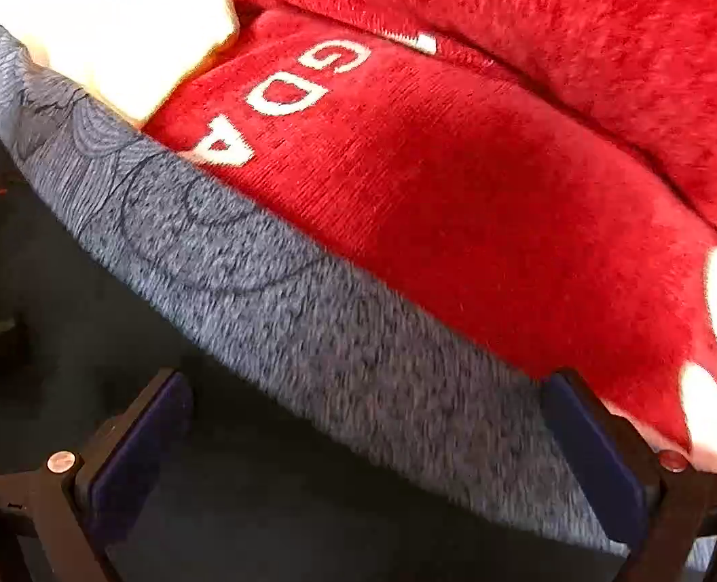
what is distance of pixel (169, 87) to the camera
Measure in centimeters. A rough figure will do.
16 centimeters
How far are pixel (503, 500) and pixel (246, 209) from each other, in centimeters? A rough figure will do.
12 centimeters
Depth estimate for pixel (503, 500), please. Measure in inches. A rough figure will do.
4 inches
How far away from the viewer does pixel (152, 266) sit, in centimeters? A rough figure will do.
13 centimeters
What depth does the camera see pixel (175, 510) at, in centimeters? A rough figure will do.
11 centimeters
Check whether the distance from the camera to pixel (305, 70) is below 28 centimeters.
yes
